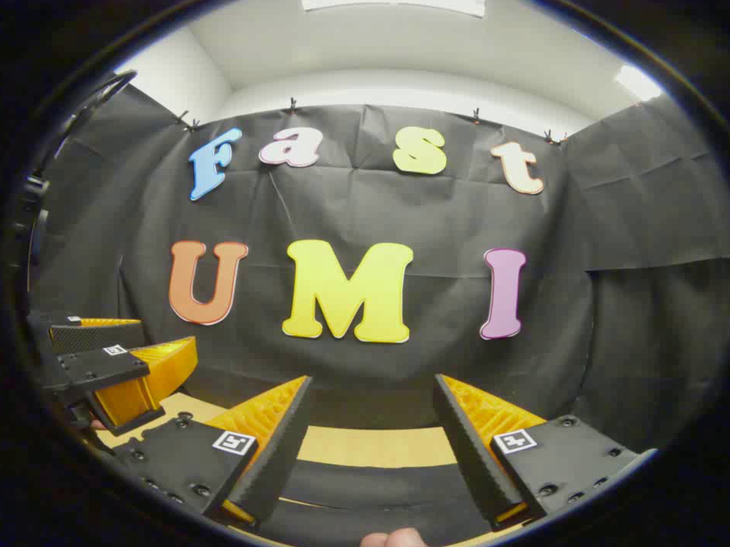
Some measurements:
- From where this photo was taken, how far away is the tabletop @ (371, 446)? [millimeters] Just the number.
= 524
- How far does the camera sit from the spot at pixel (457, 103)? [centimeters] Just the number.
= 81.5
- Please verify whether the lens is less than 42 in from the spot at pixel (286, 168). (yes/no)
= yes
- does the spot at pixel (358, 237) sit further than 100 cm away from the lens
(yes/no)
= no
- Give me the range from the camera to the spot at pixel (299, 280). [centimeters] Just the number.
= 70.5
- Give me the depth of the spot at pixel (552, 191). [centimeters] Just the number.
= 72.4
